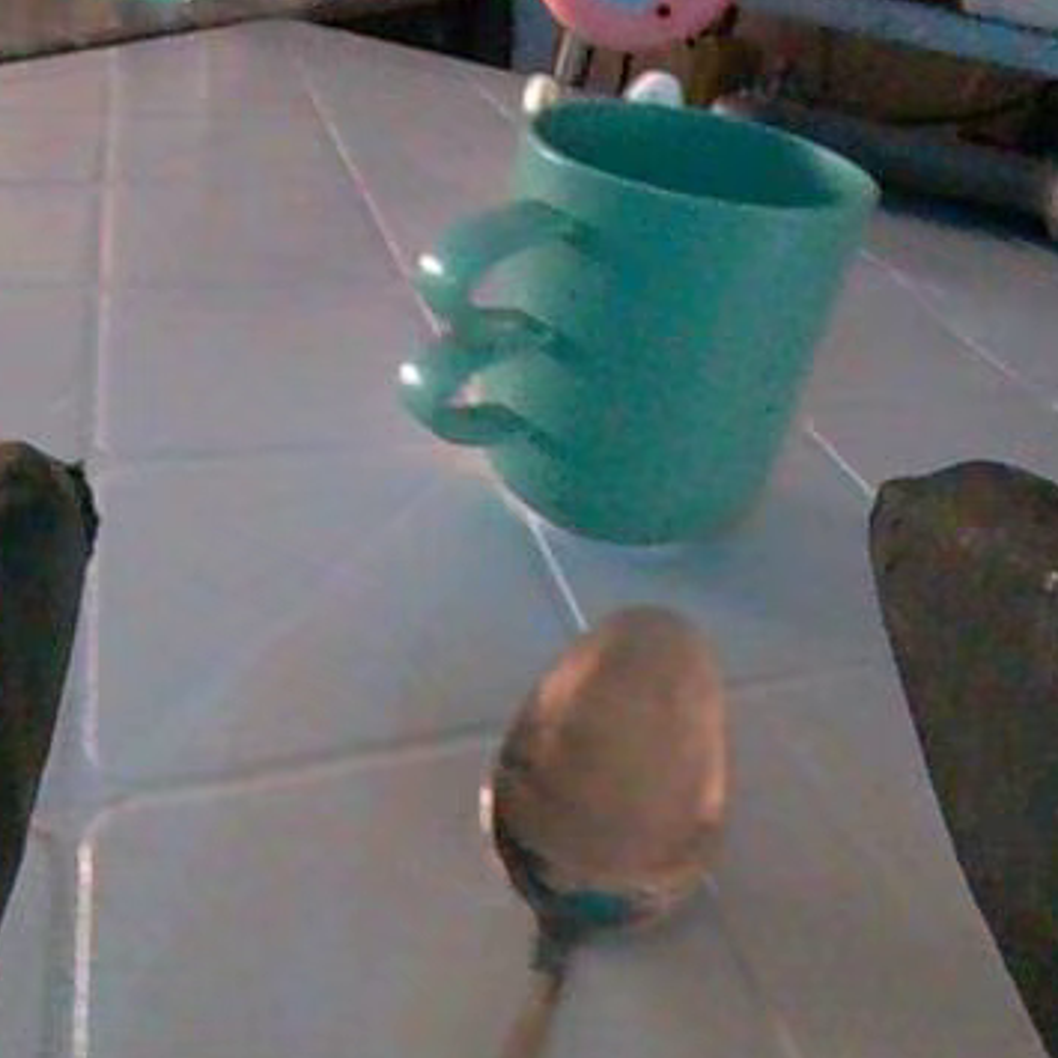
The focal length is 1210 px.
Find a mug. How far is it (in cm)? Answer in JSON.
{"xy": [654, 317], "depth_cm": 24.7}
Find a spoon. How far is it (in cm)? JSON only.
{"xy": [600, 827], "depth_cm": 19.5}
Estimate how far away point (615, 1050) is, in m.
0.172
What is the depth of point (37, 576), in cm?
8.7
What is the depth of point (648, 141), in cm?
29.1
